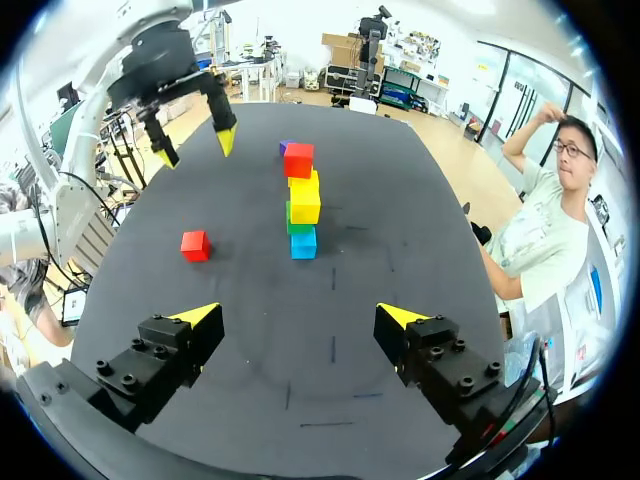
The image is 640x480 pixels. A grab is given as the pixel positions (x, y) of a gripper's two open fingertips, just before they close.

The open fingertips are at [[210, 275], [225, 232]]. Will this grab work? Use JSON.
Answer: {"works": false, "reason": "slips"}

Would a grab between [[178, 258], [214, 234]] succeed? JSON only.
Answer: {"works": true}

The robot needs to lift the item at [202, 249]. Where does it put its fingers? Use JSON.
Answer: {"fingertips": [[193, 272], [208, 230]]}

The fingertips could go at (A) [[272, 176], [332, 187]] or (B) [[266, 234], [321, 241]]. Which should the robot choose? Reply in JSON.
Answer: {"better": "A", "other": "misses"}

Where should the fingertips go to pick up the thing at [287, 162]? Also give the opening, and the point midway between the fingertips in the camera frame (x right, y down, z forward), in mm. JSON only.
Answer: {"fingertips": [[271, 177], [332, 182]], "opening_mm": 69, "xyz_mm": [-6, -60, 234]}

